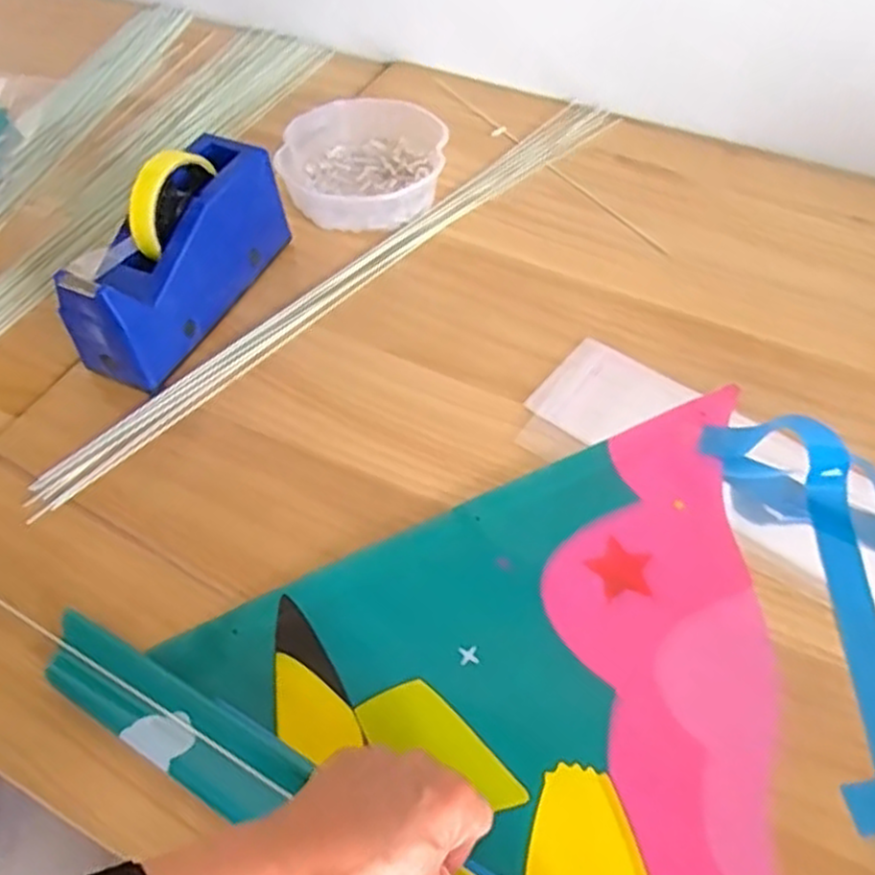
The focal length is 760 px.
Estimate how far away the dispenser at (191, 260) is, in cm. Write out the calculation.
Edges: (267, 152), (81, 360)
Real size ~ 21.9 cm
Size in the image = sqrt((267 - 81)**2 + (360 - 152)**2) = 279 px
Distance = focal length * real size / size in the image = 760 * 21.9 / 279 = 59.7 cm
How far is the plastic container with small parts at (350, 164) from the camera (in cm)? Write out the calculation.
Edges: (273, 164), (445, 164)
Real size ~ 16.5 cm
Size in the image = 445 - 273 = 172 px
Distance = focal length * real size / size in the image = 760 * 16.5 / 172 = 72.9 cm
